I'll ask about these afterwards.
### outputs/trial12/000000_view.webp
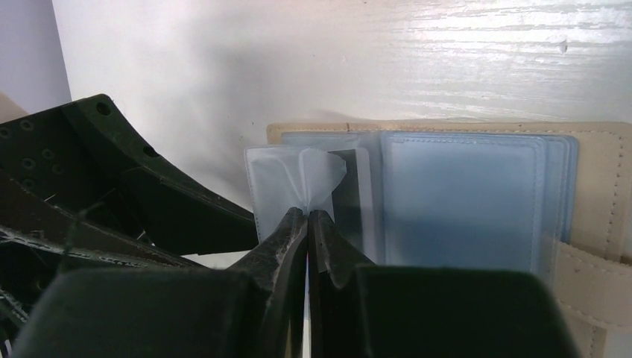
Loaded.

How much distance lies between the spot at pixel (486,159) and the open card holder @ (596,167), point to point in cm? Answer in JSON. {"estimate_cm": 3.1}
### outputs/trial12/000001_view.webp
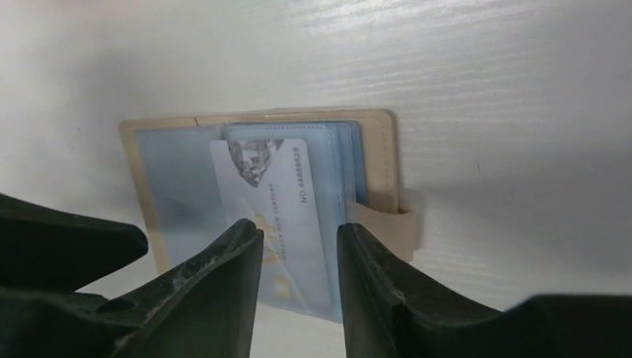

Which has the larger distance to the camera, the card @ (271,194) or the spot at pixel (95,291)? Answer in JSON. {"estimate": "spot at pixel (95,291)"}
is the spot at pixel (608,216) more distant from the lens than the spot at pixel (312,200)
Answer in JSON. {"estimate": false}
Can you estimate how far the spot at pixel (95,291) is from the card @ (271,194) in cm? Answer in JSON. {"estimate_cm": 21.0}
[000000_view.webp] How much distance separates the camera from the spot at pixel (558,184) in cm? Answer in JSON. {"estimate_cm": 10.7}
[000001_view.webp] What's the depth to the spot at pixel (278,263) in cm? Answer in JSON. {"estimate_cm": 21.4}
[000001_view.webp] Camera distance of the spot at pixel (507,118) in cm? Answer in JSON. {"estimate_cm": 14.8}
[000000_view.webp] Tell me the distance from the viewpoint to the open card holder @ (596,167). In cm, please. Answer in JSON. {"estimate_cm": 10.1}
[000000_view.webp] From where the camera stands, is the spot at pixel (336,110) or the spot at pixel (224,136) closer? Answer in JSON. {"estimate": "spot at pixel (336,110)"}
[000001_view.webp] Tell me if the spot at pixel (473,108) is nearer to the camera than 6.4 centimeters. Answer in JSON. {"estimate": false}
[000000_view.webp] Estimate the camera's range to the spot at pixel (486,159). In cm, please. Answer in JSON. {"estimate_cm": 11.9}
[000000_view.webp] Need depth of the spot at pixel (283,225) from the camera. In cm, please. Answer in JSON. {"estimate_cm": 11.7}
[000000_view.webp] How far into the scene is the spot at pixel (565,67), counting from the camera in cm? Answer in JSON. {"estimate_cm": 10.0}
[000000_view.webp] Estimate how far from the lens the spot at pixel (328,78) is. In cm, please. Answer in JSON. {"estimate_cm": 16.4}
